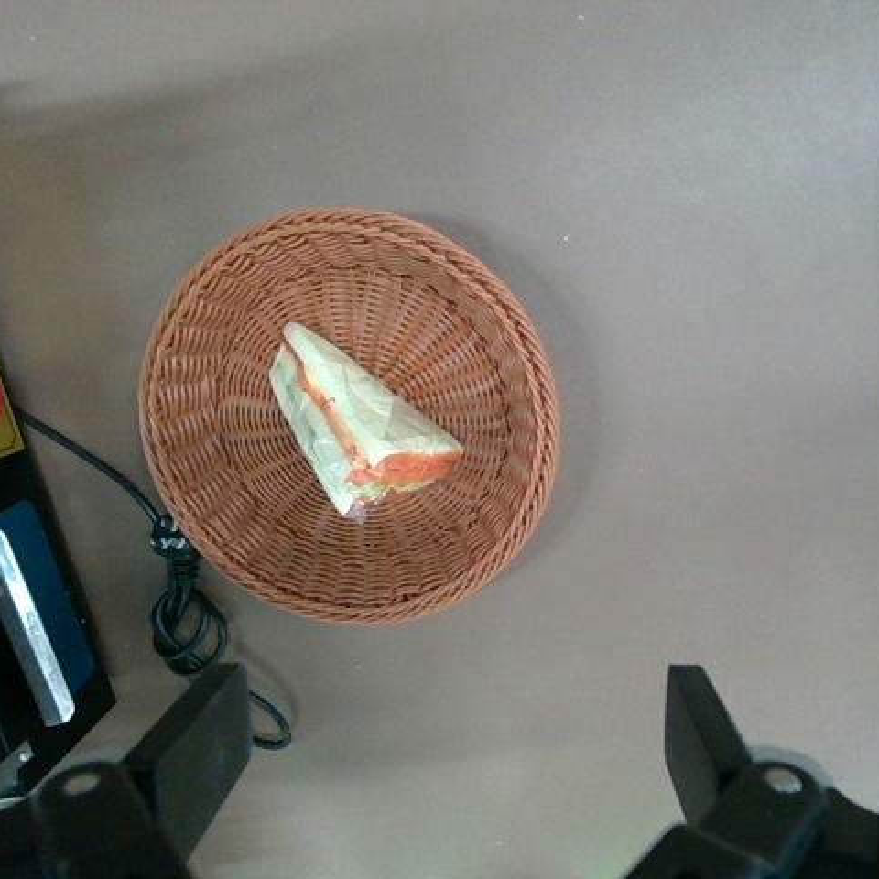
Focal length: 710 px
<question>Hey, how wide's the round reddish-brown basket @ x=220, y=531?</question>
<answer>0.290 meters</answer>
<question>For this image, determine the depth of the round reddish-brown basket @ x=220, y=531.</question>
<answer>0.524 meters</answer>
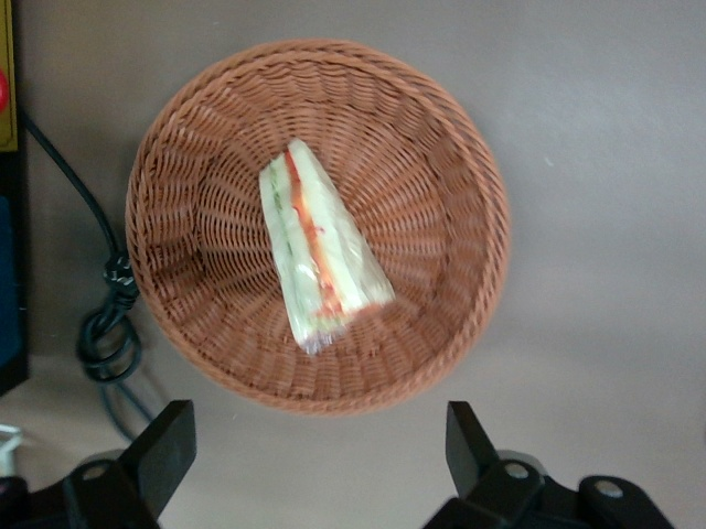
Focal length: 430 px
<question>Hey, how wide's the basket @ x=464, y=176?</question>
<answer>0.286 meters</answer>
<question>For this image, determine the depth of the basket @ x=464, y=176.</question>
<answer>0.314 meters</answer>
